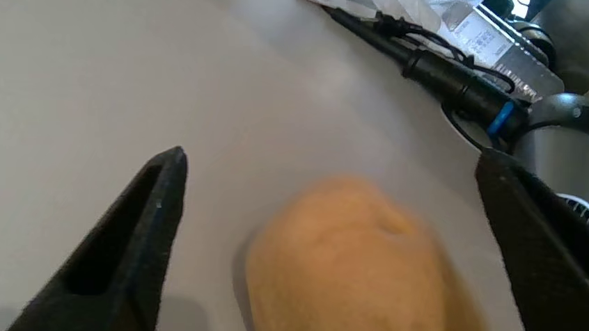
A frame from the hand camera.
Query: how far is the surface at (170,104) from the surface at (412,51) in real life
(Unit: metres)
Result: About 0.231 m, straight-line.
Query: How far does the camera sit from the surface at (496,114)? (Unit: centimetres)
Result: About 35.0 cm from the camera.
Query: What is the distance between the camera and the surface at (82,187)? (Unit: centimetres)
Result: Somewhere near 13.9 cm.
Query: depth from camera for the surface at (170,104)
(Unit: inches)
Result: The camera is 7.3 in from the surface at (170,104).
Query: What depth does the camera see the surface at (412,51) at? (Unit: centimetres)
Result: Its depth is about 35.5 cm.
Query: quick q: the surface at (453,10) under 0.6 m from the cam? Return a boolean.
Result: true
